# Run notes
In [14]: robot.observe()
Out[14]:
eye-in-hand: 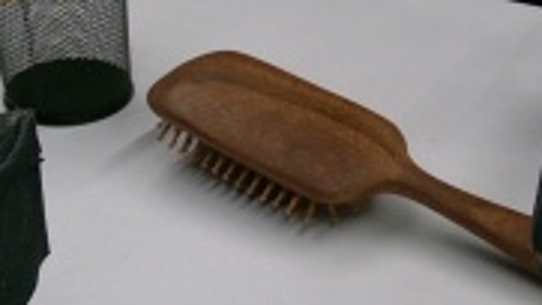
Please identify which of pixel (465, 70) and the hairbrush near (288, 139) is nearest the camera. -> hairbrush near (288, 139)
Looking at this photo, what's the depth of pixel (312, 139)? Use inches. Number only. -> 12.5
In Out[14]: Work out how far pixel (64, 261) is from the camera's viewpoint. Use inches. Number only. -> 11.7
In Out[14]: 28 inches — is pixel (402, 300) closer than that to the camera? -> Yes.
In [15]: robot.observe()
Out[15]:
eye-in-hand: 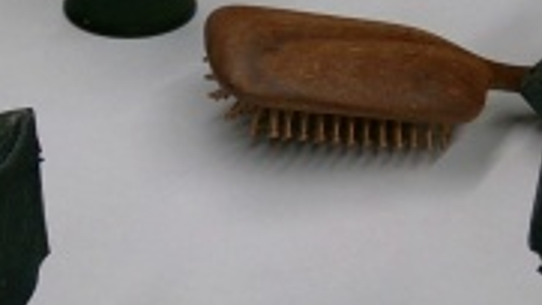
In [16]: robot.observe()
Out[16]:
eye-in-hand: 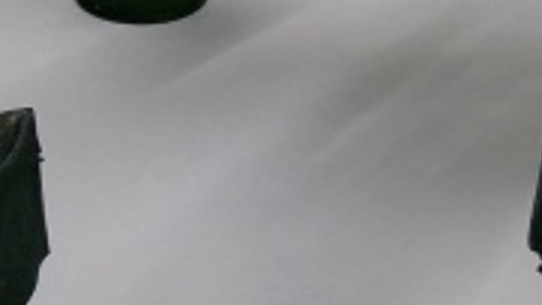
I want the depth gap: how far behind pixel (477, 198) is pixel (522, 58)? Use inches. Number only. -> 3.9
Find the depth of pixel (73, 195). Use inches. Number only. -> 10.5
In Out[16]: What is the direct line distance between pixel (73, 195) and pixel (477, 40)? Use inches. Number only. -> 10.4
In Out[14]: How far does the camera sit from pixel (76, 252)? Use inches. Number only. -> 11.9
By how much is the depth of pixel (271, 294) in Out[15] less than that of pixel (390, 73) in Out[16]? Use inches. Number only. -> 4.7
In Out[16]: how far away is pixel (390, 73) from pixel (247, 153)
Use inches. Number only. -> 4.4
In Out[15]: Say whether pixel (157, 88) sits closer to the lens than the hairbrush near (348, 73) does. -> No.
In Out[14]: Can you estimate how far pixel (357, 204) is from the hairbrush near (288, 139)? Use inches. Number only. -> 2.3
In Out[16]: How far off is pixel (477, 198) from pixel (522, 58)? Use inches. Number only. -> 5.5
